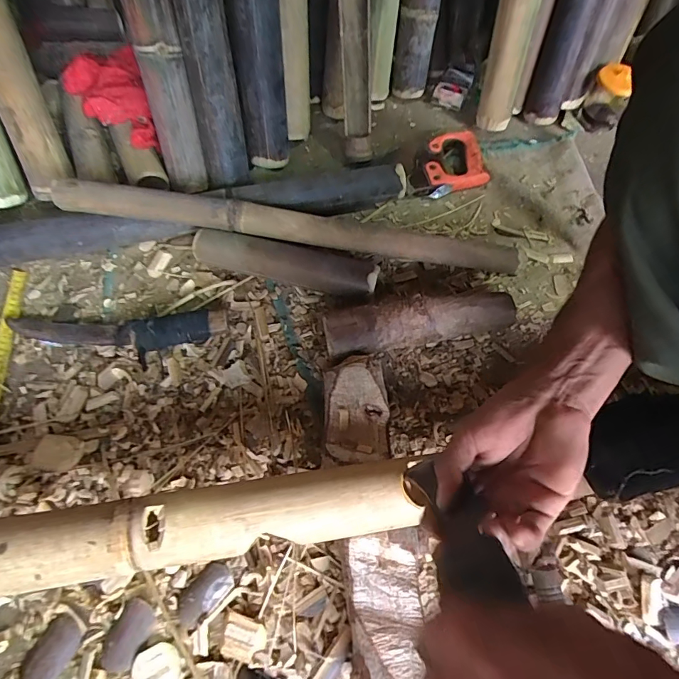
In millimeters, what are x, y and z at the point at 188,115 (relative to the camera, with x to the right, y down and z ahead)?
(-215, -319, 582)

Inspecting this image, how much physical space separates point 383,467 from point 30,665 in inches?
15.29

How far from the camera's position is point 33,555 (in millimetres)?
340

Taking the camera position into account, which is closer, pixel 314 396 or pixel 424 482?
pixel 424 482

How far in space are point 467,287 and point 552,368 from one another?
307 mm

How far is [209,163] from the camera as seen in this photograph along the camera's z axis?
2.044ft

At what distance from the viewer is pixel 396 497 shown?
384 mm

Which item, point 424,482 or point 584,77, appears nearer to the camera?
point 424,482

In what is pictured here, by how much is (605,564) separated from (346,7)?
0.835 metres

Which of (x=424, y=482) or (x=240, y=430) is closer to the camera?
(x=424, y=482)

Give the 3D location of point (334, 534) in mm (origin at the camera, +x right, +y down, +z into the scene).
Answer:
(-4, 182, 382)

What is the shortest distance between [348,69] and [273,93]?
13.9 centimetres

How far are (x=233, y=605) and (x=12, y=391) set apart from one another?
38.4 centimetres

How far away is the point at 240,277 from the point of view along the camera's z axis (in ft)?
1.994

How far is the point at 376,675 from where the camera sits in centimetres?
35.7

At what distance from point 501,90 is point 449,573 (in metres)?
0.774

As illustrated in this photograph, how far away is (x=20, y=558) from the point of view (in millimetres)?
338

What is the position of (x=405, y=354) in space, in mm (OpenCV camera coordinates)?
(91, 21, 561)

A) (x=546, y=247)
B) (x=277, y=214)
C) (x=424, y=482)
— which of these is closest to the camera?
(x=424, y=482)

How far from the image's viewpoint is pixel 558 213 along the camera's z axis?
677 mm

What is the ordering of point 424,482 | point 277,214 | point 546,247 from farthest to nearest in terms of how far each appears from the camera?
point 546,247, point 277,214, point 424,482

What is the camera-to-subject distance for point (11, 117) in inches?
21.80

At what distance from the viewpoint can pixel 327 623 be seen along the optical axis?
0.423 metres
